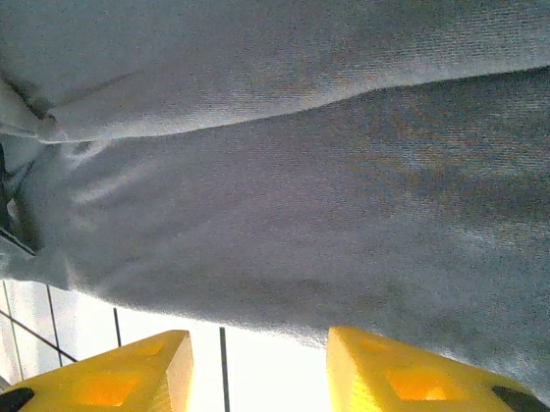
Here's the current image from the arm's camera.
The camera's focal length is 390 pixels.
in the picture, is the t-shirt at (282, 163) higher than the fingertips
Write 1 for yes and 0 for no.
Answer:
1
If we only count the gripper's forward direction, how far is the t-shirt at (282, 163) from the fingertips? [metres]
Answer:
0.079
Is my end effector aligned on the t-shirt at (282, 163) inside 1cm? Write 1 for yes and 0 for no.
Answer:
0
